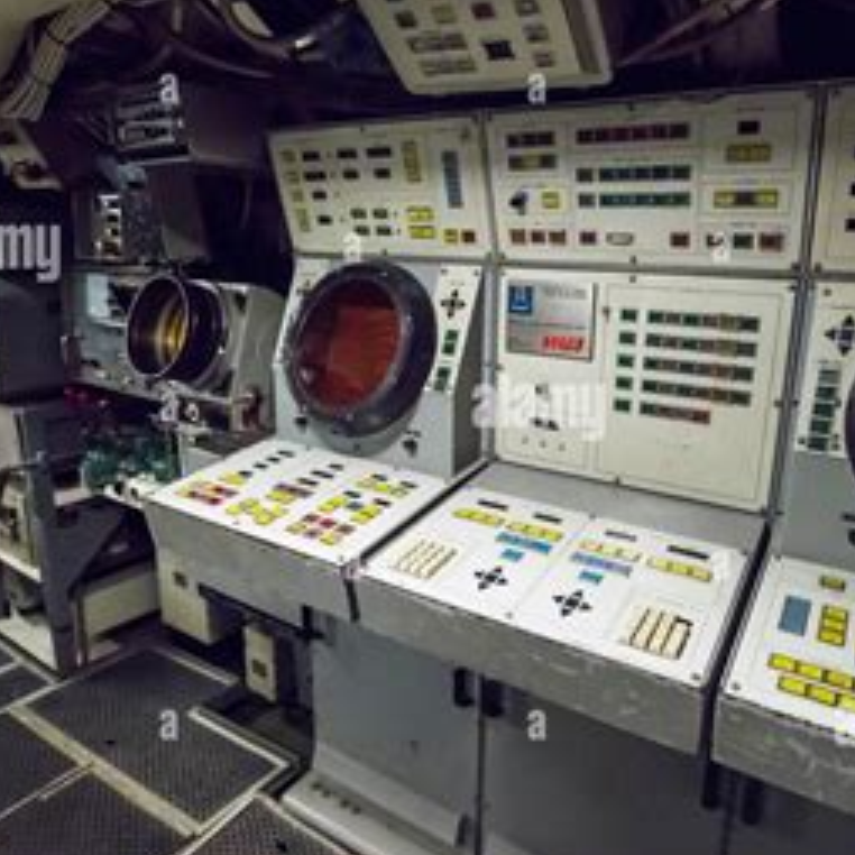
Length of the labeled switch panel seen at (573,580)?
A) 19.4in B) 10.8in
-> A
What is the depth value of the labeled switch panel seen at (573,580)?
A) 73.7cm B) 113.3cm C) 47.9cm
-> B
